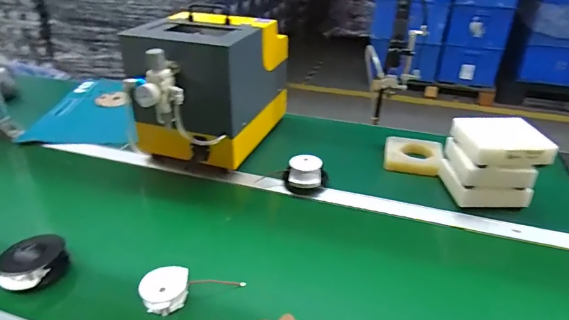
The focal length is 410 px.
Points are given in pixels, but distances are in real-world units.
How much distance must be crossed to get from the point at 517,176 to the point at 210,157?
0.598 metres

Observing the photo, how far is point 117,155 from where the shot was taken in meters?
0.969

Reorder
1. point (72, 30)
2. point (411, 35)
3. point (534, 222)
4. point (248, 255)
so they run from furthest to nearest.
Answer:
point (72, 30), point (248, 255), point (411, 35), point (534, 222)

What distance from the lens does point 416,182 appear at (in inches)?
35.65

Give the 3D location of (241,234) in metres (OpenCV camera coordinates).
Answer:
(-0.103, 0.176, 0.963)

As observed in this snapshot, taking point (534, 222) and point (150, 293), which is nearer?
point (150, 293)

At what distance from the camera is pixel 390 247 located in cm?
93.4

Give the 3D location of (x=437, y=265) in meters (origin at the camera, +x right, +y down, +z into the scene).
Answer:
(0.343, 0.238, 0.910)

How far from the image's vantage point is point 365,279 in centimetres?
94.2

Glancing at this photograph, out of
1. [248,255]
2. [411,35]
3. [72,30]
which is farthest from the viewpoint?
[72,30]

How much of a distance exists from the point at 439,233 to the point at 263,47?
0.571m

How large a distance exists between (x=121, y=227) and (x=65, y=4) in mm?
1987

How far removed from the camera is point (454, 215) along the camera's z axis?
78.7 centimetres

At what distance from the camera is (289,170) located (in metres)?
0.849

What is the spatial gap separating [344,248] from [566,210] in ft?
1.469

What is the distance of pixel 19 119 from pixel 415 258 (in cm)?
124.4

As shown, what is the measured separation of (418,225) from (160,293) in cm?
59.0

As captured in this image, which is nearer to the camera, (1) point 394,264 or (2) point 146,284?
(2) point 146,284

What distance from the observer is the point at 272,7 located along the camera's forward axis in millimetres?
2747

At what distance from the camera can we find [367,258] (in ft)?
3.099

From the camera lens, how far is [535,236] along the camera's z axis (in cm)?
71.9

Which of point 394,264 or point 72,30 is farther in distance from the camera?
point 72,30

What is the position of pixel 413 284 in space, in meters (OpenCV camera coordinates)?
(0.291, 0.283, 0.919)
